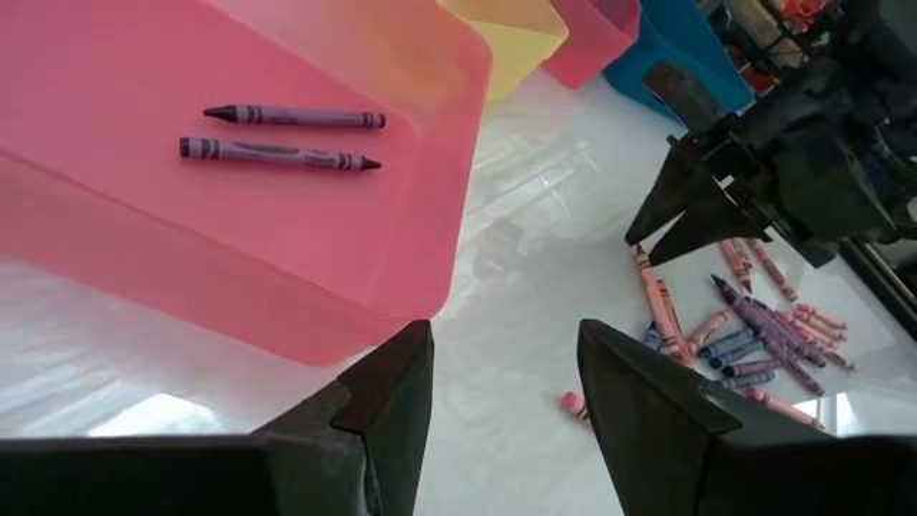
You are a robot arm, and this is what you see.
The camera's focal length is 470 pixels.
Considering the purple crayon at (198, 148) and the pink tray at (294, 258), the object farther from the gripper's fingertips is the purple crayon.
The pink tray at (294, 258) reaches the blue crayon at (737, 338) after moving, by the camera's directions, 29.9 centimetres right, 6.5 centimetres down and 17.6 centimetres forward.
